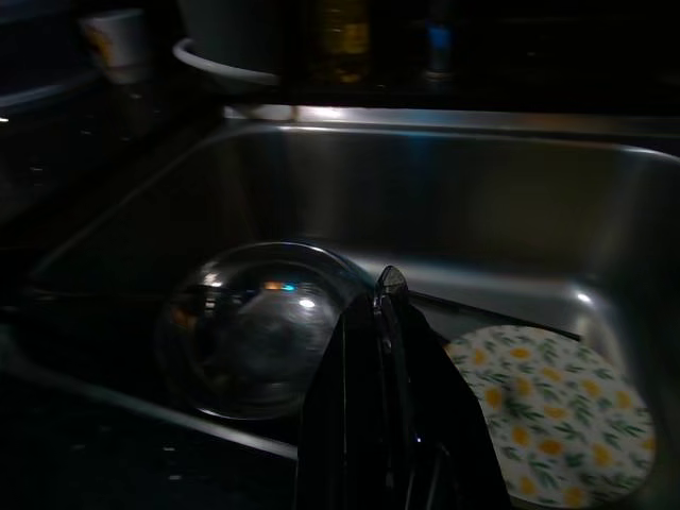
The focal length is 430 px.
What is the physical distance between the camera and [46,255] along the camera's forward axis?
311 millimetres

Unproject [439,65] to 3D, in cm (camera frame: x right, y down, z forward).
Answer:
(10.6, -18.6, 44.3)

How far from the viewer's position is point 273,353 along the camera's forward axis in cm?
31.0

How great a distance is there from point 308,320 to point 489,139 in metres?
0.24

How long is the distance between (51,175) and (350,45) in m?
0.33

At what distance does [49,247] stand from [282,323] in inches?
7.03

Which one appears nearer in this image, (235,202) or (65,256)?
(65,256)

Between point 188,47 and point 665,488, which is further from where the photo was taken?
point 188,47

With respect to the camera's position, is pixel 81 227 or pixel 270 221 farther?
pixel 270 221

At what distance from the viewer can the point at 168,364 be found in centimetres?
29.3

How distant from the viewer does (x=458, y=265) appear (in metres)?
0.51

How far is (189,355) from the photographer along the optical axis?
1.012ft

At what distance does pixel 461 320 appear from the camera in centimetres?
47.2

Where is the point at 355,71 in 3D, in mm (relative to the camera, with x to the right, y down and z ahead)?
(22, -199, 493)

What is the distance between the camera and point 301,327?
332mm

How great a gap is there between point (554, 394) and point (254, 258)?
0.957 feet

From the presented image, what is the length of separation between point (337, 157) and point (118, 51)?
0.32 meters

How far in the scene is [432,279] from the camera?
522 millimetres

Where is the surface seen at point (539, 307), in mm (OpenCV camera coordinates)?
(220, 67, 463)

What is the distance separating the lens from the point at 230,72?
437mm

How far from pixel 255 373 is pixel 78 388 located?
12.3 cm
